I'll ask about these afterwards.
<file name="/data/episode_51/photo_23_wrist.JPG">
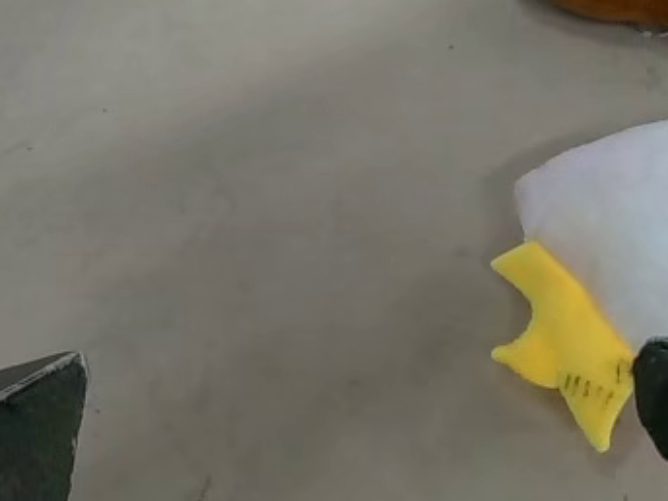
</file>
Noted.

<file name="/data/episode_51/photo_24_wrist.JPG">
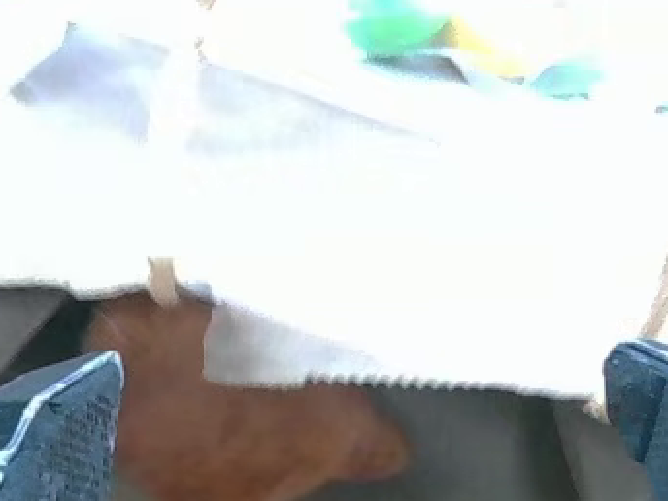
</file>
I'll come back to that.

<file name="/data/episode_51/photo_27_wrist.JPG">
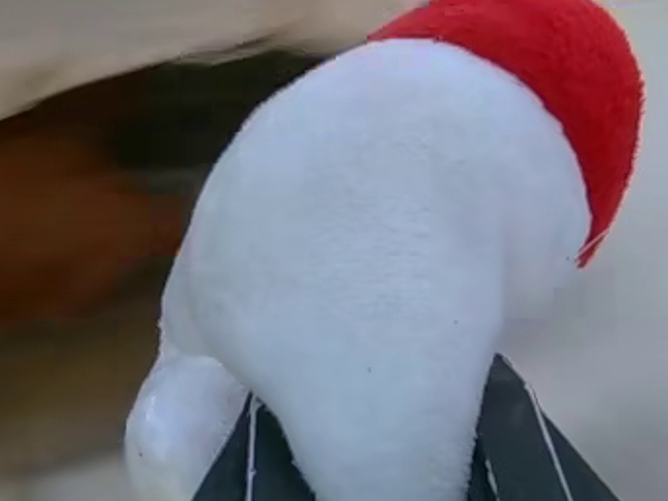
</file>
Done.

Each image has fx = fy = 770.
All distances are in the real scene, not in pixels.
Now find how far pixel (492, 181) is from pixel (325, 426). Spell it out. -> one inch
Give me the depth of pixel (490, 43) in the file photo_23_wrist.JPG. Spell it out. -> ten inches
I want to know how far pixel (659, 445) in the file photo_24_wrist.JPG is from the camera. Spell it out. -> four inches
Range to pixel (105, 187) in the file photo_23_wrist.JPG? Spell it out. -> eight inches
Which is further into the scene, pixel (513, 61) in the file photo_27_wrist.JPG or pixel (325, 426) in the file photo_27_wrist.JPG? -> pixel (513, 61) in the file photo_27_wrist.JPG
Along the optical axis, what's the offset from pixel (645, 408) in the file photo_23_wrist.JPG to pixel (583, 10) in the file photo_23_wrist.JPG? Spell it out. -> seven inches
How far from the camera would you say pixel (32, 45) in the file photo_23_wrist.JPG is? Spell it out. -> ten inches
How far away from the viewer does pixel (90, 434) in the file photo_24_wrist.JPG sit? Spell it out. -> three inches
